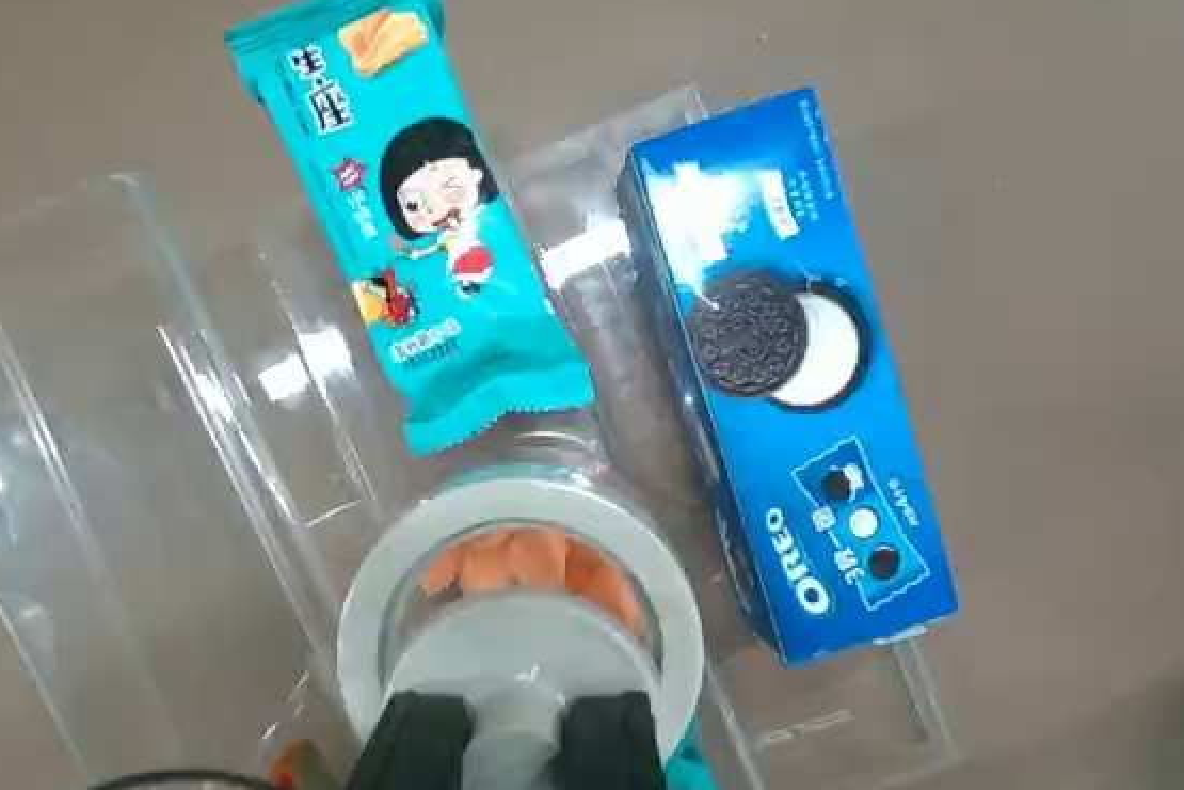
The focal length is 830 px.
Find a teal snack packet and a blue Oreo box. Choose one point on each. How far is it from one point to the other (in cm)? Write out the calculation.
Teal snack packet: pixel (348, 69), depth ~ 21.0 cm
Blue Oreo box: pixel (752, 274), depth ~ 25.8 cm
Gap across the image ~ 12.1 cm
Depth gap = 25.8 - 21.0 = 4.8 cm
Straight-line distance = sqrt(gap across the image**2 + depth gap**2) = sqrt(12.1**2 + 4.8**2) = 13.0 cm
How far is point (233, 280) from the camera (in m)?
0.33
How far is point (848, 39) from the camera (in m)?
0.33
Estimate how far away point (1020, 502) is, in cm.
35.4
